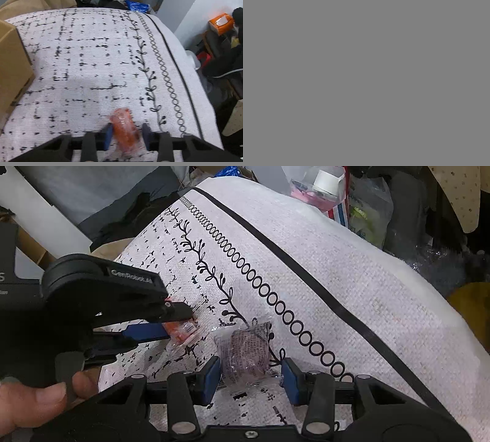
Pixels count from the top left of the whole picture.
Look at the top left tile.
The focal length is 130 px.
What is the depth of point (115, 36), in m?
0.223
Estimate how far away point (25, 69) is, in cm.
11.9
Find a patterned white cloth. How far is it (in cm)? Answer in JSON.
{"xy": [86, 62], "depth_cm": 18.7}
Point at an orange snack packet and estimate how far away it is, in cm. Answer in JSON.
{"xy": [124, 130], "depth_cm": 14.0}
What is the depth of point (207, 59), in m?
0.493
